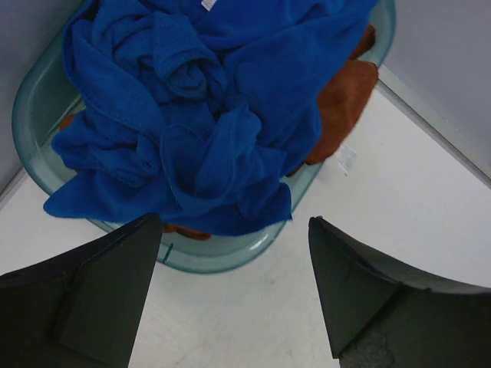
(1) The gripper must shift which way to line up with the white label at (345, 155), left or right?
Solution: right
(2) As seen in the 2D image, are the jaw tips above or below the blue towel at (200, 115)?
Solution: below
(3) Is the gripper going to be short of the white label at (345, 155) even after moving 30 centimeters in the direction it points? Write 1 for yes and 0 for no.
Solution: 0
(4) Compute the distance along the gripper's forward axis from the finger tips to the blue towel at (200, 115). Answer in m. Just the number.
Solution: 0.119
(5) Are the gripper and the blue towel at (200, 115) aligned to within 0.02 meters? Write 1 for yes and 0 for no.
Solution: 0
